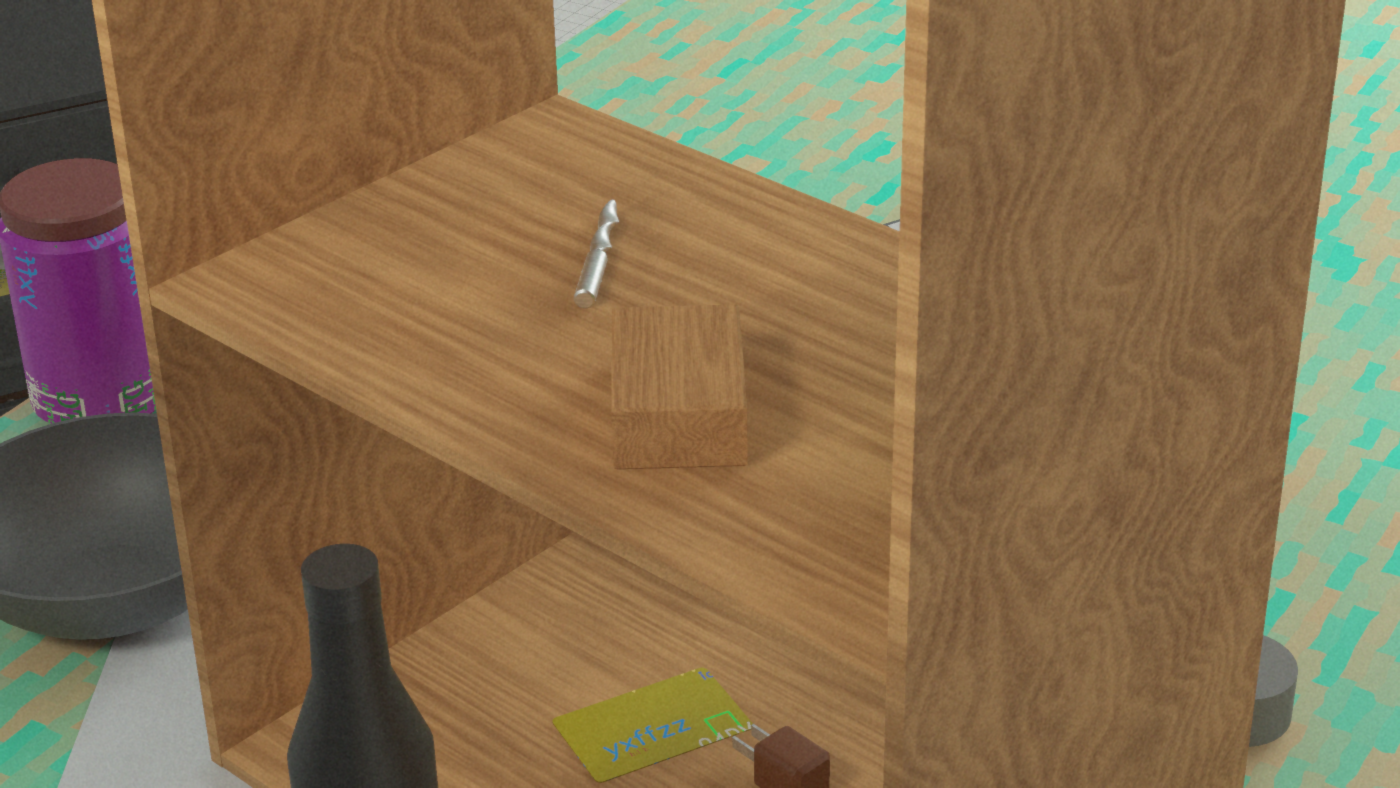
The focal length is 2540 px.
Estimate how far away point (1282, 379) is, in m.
1.00
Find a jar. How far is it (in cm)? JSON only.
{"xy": [75, 291], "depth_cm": 143.6}
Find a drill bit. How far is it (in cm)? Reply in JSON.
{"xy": [596, 258], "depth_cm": 109.2}
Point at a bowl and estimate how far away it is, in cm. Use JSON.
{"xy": [88, 529], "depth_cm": 139.8}
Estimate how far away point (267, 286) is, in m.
1.09
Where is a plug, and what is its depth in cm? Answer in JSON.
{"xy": [786, 759], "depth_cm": 118.6}
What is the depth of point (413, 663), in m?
1.29
